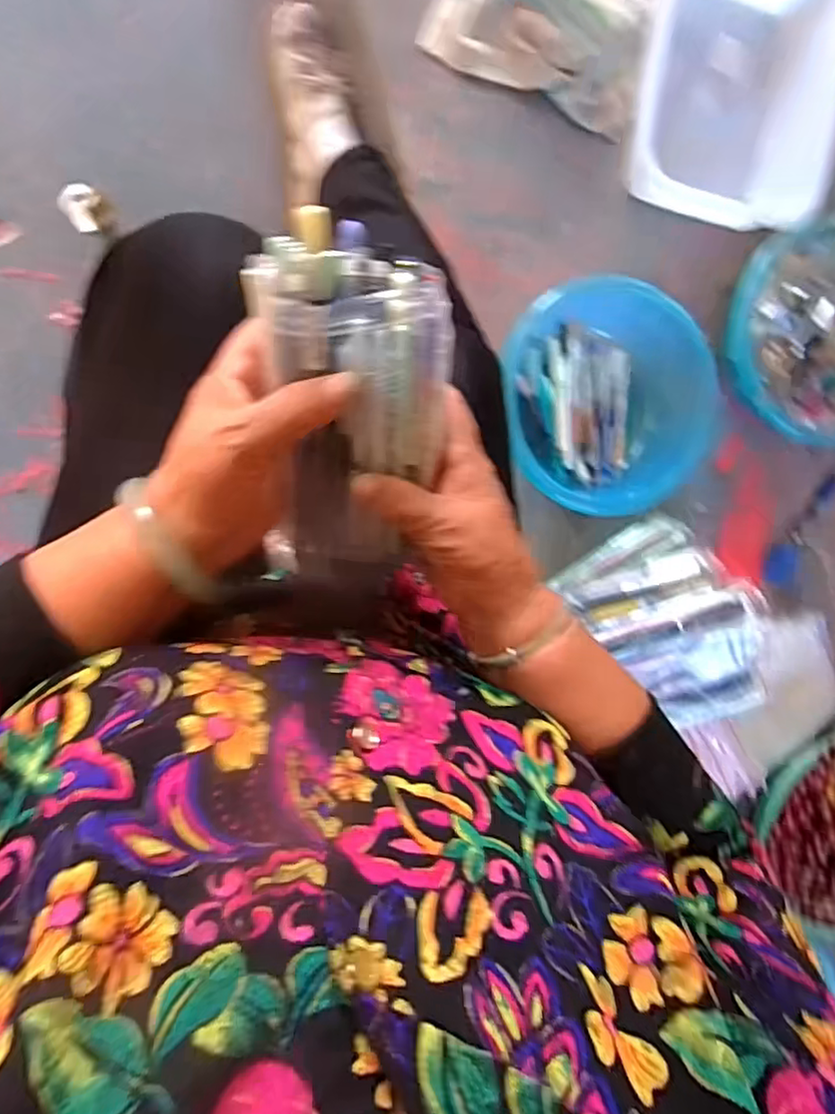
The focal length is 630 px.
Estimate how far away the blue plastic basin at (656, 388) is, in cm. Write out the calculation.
Edge pixels: (610, 275), (610, 517)
True size ≈ 25.4 cm
Size in the image = 517 - 275 = 242 px
Depth = focal length × true size / size in the image = 630 × 25.4 / 242 = 66.1 cm
